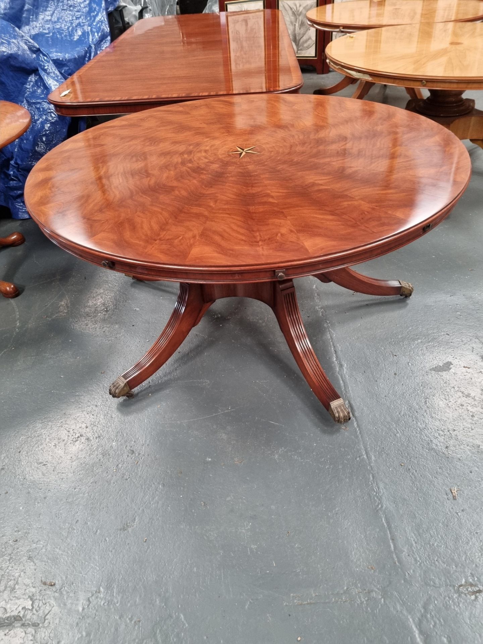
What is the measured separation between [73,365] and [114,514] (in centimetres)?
61

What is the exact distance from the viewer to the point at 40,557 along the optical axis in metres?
1.09

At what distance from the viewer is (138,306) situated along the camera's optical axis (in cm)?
184

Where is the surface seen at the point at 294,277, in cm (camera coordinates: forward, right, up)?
(81, 10, 8)

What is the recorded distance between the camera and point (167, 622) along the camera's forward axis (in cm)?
96

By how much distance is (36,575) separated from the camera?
1.05 m

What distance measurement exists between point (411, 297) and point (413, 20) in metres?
2.08

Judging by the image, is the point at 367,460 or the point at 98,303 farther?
the point at 98,303

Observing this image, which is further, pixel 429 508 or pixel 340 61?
pixel 340 61

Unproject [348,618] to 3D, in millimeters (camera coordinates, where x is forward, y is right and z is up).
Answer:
(947, 225, -624)

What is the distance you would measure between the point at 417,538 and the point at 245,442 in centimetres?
50

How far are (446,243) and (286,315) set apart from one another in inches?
42.2

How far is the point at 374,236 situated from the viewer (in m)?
0.84

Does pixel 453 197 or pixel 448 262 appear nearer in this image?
pixel 453 197

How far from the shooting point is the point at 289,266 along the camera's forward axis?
80cm

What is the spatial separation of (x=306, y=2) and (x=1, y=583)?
15.0 feet

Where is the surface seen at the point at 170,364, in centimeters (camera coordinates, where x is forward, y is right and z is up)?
(157, -25, -15)

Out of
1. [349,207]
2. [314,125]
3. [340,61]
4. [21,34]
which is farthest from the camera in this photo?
[21,34]

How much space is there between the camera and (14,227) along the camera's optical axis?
7.91ft

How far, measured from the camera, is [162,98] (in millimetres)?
1632

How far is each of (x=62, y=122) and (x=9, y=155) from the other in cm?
32

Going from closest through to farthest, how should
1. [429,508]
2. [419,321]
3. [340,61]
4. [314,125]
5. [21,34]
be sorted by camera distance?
[429,508], [314,125], [419,321], [340,61], [21,34]

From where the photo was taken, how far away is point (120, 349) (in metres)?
1.64
